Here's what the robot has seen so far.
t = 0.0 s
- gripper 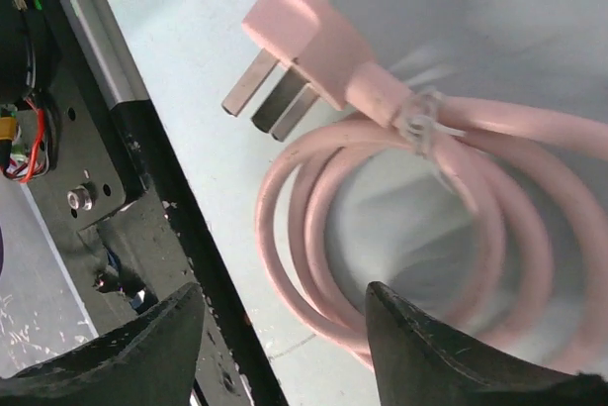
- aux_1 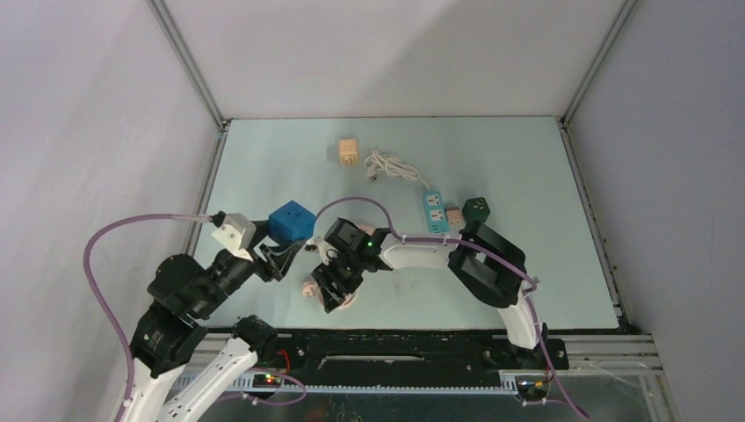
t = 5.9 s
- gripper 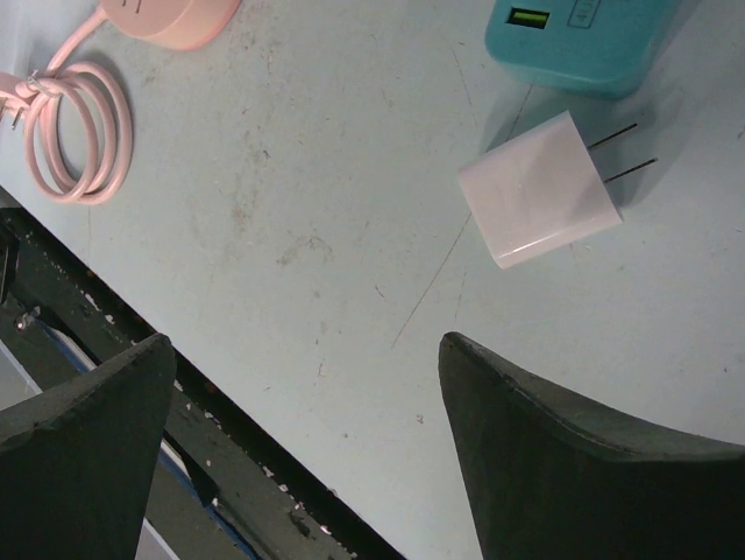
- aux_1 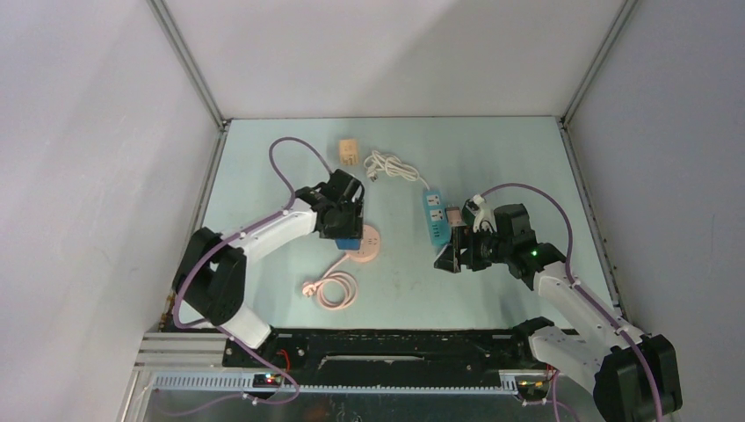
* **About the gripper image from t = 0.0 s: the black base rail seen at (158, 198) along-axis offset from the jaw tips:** 62 mm
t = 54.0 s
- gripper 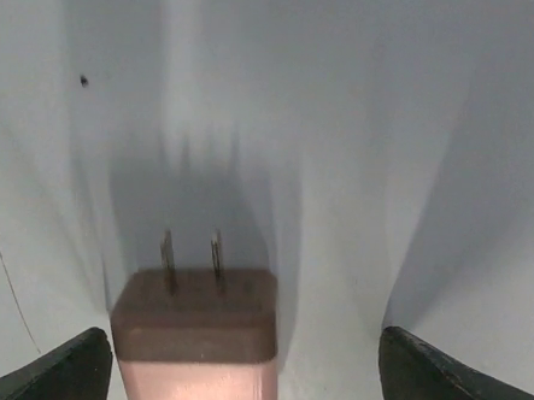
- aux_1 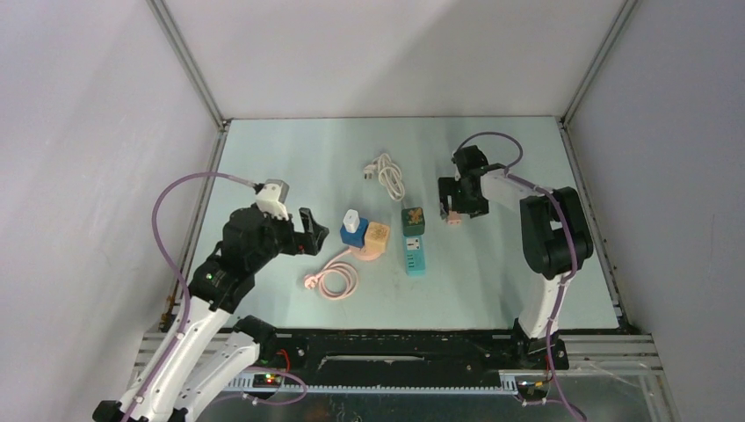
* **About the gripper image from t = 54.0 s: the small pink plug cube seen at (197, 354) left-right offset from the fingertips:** 11 mm left
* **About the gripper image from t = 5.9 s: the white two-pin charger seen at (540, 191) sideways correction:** 80 mm right
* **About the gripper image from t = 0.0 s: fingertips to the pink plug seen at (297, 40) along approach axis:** 19 mm
